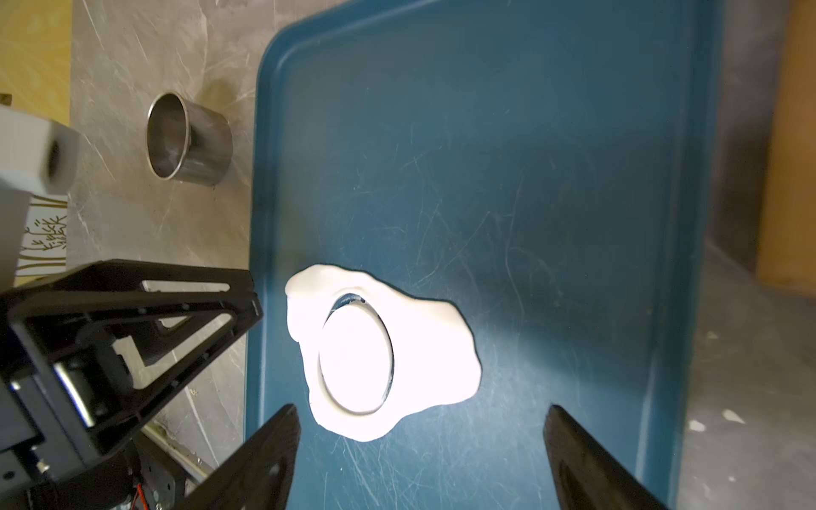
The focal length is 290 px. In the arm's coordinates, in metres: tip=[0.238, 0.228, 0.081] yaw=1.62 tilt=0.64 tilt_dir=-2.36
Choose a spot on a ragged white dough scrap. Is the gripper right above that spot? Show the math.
Ragged white dough scrap: at (429, 374)
Spot straight below the gripper: (474, 356)
Gap right in the image: about -0.027 m
Gap up in the image: about -0.013 m
Image right, in the arm's axes = (cos(yaw), sin(yaw)) = (cos(1.62), sin(1.62)) = (-0.049, 0.999)
Image up, in the arm's axes = (-sin(yaw), cos(yaw)) = (-0.999, -0.049)
Move = gap right * image right + gap up * image up = -0.027 * (-0.049, 0.999) + (-0.013) * (-0.999, -0.049) = (0.014, -0.026) m
Goal = tip + move = (0.238, 0.228) + (0.014, -0.026) = (0.252, 0.202) m
Length of the move = sqrt(0.014^2 + (-0.026)^2) = 0.030 m
Lined up (within 0.02 m)? 0.030 >= 0.02, so no
